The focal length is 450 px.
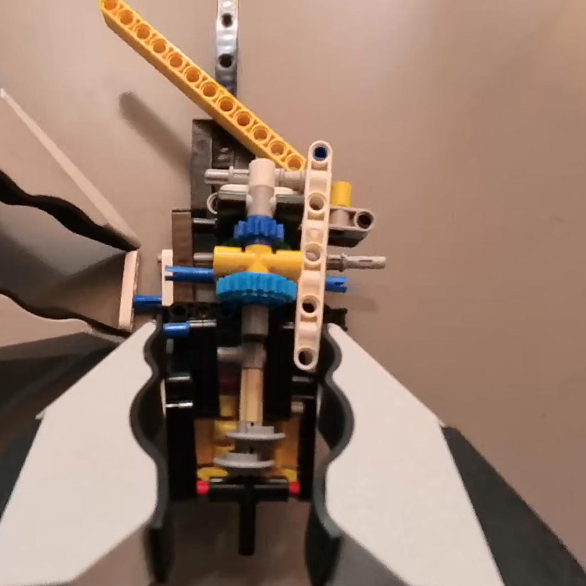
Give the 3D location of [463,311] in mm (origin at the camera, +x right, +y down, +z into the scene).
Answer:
(71, 11, 203)

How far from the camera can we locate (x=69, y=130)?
18.3cm

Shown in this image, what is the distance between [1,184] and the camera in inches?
4.87

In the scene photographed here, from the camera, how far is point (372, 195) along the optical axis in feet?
0.685

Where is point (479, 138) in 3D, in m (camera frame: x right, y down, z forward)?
(0.083, -0.066, 0.231)

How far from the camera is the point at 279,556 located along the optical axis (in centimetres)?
15.4

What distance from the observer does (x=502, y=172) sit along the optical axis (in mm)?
228

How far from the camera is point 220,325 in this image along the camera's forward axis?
0.140 metres

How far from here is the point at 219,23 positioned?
186 millimetres

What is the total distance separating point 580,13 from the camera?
0.876ft

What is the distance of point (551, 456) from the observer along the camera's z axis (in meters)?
0.193

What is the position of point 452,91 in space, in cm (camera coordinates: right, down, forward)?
(7.0, -8.8, 23.5)
